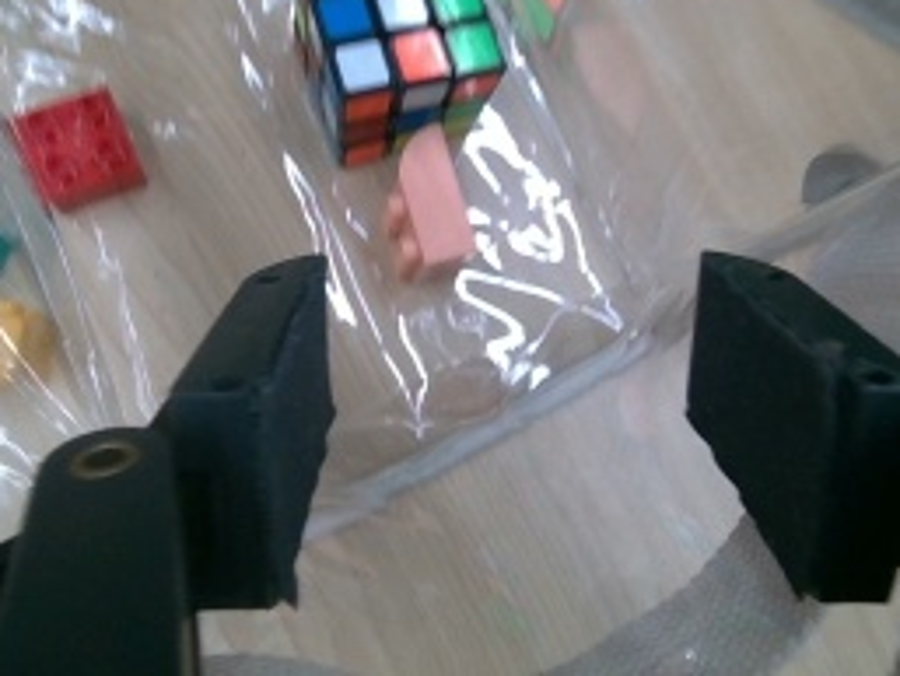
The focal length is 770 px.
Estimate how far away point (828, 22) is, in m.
0.351
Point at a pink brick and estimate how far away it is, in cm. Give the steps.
Location: (432, 208)
Endpoints: (405, 146), (440, 274)
Span in the image = sqrt((440 - 405)**2 + (274 - 146)**2) = 133 px
True span ~ 4.5 cm
Depth = focal length * true span / span in the image = 770 * 4.5 / 133 = 26.1 cm
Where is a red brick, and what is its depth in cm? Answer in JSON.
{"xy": [82, 148], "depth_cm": 24.9}
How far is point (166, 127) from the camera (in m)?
0.277
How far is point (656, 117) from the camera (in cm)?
32.0
